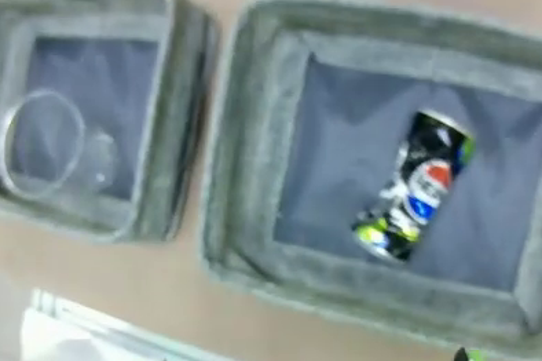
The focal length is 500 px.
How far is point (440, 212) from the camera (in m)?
0.39
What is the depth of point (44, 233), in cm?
51.6
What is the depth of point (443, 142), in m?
0.35
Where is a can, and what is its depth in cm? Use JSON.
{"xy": [416, 183], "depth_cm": 36.2}
